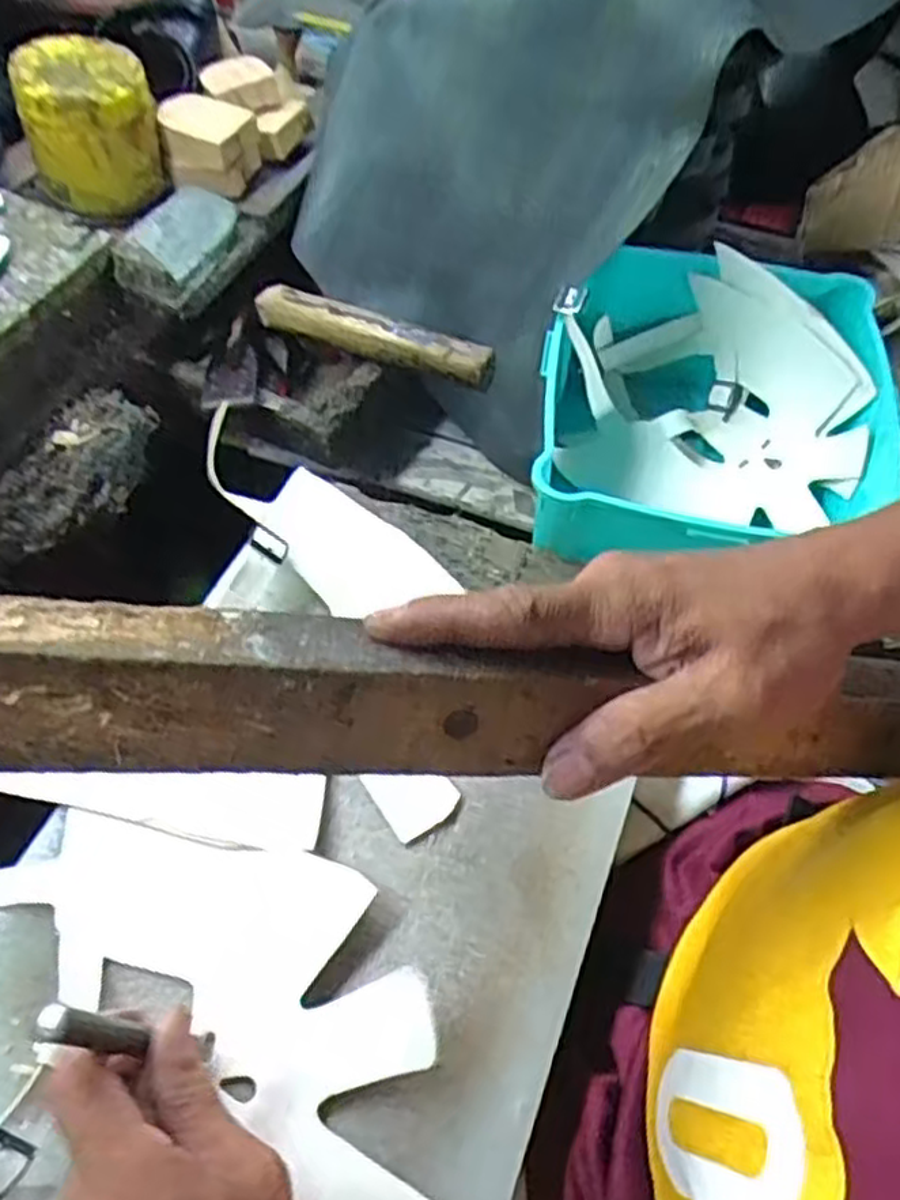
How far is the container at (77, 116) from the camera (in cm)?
67.4
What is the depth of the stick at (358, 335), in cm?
70.5
